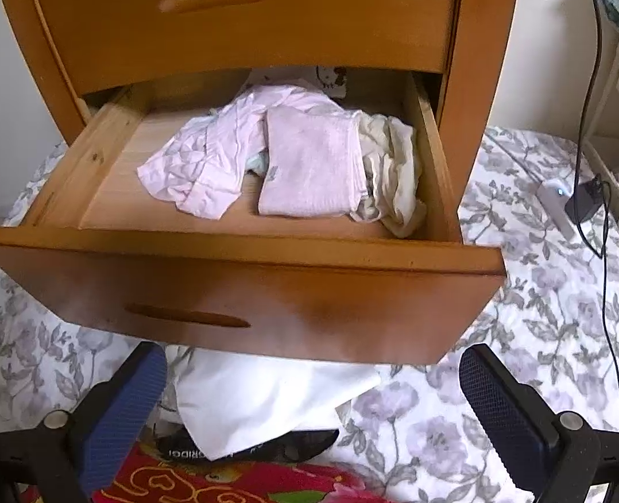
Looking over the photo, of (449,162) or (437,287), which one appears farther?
(449,162)

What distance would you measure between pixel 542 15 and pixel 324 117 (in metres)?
0.54

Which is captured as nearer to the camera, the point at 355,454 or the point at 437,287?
the point at 437,287

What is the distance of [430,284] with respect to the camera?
6.40 inches

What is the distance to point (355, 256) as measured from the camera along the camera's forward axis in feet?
0.53

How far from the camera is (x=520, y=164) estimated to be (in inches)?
22.01

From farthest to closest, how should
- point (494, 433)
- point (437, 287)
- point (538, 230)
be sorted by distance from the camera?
point (538, 230)
point (437, 287)
point (494, 433)

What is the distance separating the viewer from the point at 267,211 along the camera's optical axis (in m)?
0.28

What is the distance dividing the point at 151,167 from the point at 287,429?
0.970 feet

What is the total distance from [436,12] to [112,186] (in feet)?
1.19

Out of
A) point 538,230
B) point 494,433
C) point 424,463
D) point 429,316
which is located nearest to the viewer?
point 494,433

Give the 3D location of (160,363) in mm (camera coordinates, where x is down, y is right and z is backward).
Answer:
(38, -50, -107)

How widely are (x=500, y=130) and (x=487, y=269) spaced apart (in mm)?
616

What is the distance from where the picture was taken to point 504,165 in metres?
0.56

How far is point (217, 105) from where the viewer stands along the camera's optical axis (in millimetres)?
415

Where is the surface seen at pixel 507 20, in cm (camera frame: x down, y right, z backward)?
(-17.6, 15.2, -19.5)

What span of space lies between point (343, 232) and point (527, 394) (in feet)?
0.73

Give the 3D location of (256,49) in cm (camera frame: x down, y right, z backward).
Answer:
(-16.9, -4.4, -25.8)

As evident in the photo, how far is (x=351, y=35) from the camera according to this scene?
0.787ft

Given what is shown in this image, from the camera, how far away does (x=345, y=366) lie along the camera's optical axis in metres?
0.33

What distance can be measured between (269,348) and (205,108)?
0.32 metres

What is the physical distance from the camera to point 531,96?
0.57m

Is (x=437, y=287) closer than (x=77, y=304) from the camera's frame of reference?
Yes
